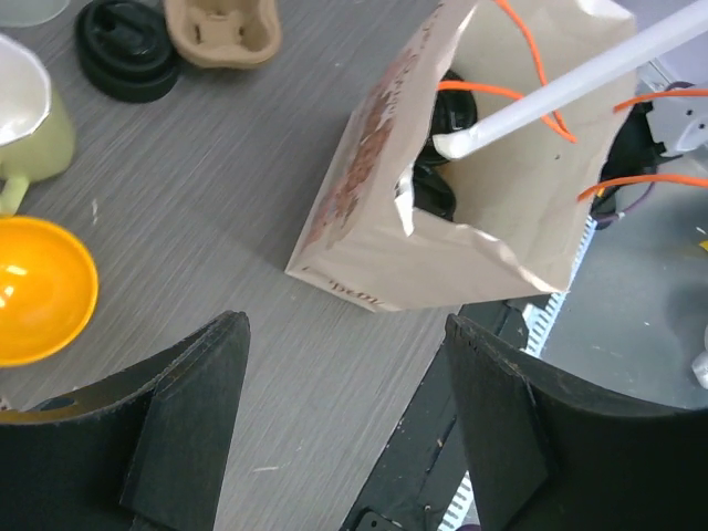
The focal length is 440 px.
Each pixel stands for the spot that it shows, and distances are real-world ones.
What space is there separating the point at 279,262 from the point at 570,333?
1.314 feet

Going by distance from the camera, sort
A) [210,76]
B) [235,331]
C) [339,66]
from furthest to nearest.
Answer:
1. [339,66]
2. [210,76]
3. [235,331]

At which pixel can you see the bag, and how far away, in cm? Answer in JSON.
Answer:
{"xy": [465, 260], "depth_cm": 26.2}

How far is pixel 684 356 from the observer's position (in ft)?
2.14

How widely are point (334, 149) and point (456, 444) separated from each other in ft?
1.19

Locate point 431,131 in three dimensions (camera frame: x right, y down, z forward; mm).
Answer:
(67, -118, 375)

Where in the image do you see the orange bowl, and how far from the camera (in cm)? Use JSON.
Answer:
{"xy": [39, 290], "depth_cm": 35.6}

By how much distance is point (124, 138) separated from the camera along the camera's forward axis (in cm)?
41.7

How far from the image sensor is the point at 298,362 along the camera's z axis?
448 millimetres

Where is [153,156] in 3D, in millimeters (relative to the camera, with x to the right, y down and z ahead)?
(-198, -109, 425)

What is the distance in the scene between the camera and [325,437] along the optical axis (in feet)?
1.47

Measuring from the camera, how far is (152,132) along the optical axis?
1.402ft

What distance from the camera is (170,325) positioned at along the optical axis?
0.41 metres

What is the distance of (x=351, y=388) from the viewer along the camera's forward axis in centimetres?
46.4

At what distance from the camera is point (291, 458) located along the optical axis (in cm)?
43.2

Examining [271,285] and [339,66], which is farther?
[339,66]

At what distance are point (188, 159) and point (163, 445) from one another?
0.40m

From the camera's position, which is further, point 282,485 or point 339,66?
point 339,66

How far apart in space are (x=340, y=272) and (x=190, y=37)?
27.5 cm
